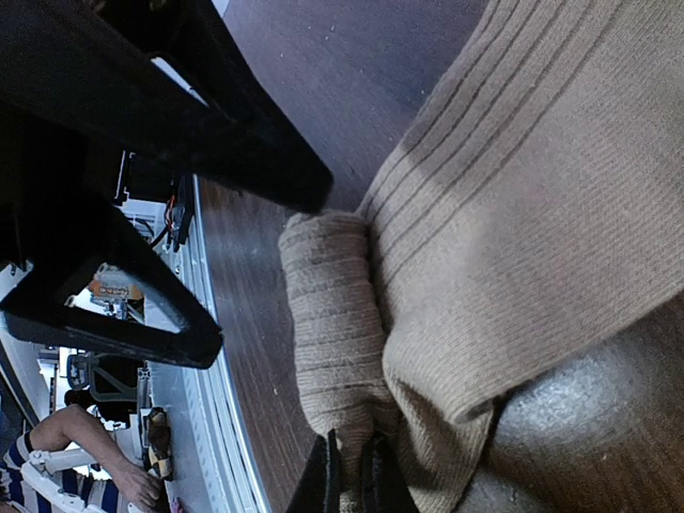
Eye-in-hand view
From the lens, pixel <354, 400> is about 84 millimetres away.
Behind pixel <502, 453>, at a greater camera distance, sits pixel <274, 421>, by 92 millimetres.
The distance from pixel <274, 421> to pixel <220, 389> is 88 millimetres.
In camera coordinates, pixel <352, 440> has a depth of 80 millimetres.
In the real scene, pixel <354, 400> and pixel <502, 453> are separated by 38 millimetres, point to point.
